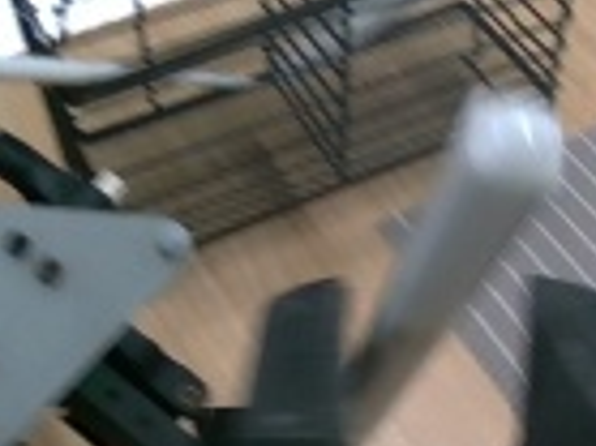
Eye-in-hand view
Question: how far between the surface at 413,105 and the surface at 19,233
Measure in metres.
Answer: I get 0.31 metres.

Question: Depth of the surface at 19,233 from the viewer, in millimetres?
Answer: Roughly 169 millimetres from the viewpoint.

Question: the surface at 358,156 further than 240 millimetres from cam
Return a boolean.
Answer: True

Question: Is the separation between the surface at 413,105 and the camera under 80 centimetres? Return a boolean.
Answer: True

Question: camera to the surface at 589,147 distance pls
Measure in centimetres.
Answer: 43 centimetres, roughly.

